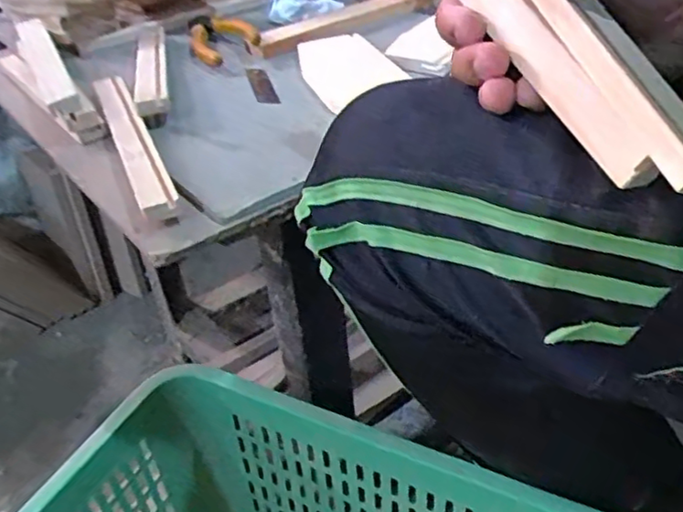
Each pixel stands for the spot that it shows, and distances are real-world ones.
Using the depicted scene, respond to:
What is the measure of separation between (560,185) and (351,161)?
111 mm

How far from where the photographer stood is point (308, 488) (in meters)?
0.543

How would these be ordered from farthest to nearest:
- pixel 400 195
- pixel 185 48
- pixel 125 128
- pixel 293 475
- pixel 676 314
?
pixel 185 48, pixel 293 475, pixel 125 128, pixel 400 195, pixel 676 314

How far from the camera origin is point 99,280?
110.1 cm

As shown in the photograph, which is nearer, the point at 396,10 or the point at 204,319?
the point at 396,10

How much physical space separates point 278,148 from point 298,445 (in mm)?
228

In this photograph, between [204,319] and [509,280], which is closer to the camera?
[509,280]

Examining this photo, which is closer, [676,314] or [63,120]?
[676,314]

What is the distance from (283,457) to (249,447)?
34mm

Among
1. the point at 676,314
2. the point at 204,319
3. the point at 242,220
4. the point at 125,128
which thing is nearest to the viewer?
the point at 676,314

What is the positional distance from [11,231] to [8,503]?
525mm

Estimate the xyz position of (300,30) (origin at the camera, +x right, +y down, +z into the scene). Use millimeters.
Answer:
(-40, -219, 633)

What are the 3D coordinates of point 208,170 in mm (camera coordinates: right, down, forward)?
(-91, -58, 444)

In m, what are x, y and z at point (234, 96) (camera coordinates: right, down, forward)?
(-0.089, -0.133, 0.544)

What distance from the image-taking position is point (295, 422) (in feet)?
1.636

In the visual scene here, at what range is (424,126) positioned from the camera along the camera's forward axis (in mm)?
339

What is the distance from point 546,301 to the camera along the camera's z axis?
0.300 m

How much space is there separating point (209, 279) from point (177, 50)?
406mm

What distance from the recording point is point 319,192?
1.182 ft

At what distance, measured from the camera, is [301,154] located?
0.458 meters

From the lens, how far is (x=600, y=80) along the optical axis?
0.266 m

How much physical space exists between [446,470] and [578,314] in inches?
7.21

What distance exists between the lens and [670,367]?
0.287 m
